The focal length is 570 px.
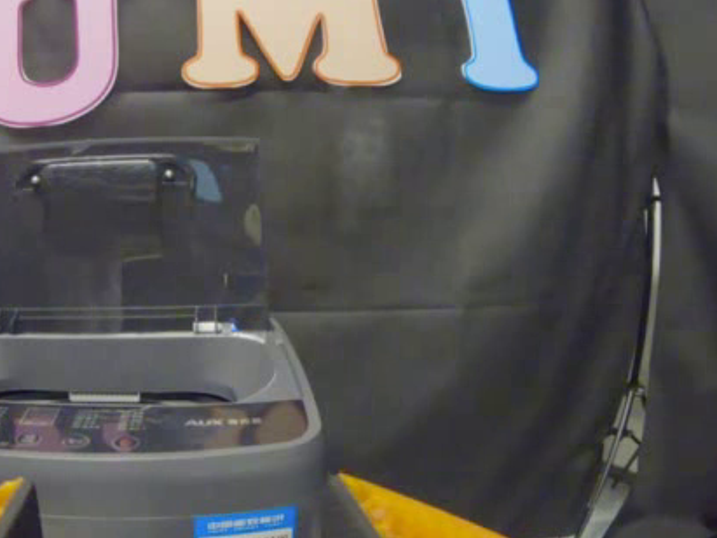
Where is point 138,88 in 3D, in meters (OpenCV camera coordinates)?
(-0.308, -0.307, 0.752)

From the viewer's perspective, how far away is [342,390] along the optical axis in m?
0.876

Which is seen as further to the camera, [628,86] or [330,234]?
[628,86]

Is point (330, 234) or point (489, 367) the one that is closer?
point (330, 234)

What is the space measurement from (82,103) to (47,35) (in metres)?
0.147

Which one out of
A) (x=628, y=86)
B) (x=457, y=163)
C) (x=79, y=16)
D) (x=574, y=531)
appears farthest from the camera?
(x=574, y=531)

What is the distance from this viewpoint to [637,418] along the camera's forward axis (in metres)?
1.195

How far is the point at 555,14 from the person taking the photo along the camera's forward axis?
93.0 centimetres

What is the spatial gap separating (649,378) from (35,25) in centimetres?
139.2

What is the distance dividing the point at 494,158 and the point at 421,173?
139mm

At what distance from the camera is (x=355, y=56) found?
2.686ft

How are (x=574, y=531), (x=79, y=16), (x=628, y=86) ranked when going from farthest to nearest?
(x=574, y=531) → (x=628, y=86) → (x=79, y=16)

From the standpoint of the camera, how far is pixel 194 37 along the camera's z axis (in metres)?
0.751

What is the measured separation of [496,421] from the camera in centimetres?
97.3

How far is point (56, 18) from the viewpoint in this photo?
70.6 centimetres

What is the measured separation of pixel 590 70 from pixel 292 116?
1.918 ft

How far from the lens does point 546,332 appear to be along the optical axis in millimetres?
976

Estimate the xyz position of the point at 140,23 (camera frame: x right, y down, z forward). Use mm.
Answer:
(-300, -422, 731)

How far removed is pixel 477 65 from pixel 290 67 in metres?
0.318

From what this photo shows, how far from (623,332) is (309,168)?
721 millimetres

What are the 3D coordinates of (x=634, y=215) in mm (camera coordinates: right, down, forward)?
(552, -110, 1029)

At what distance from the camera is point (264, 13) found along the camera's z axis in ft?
2.510

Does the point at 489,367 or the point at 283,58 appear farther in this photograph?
the point at 489,367
